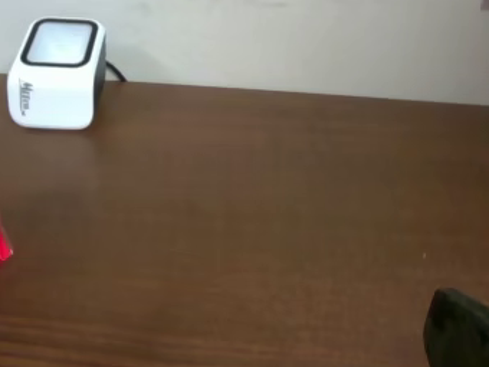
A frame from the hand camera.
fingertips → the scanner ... 42.4 centimeters
